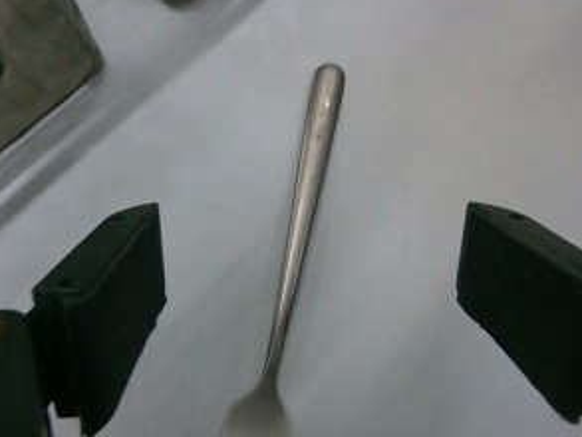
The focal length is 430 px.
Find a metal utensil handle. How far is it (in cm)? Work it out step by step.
Location: (328, 80)
Opposite edges: (270, 371), (331, 66)
Size in the image = sqrt((331 - 270)**2 + (371 - 66)**2) = 311 px
Actual size ~ 12.5 cm
Distance from the camera = focal length * actual size / size in the image = 430 * 12.5 / 311 = 17.3 cm
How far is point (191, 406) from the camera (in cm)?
14.3
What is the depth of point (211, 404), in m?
0.143
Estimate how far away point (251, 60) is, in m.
0.187
